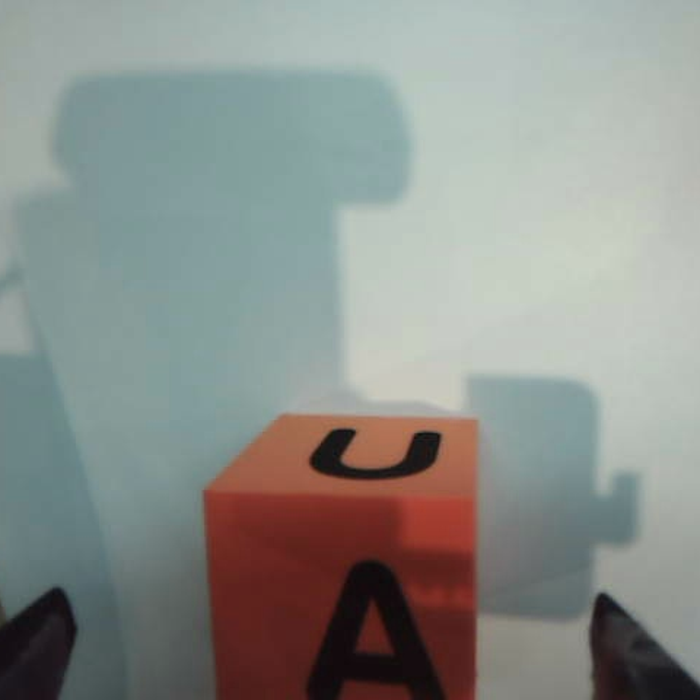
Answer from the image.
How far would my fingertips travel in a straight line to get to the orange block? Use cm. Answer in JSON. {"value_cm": 2.9}
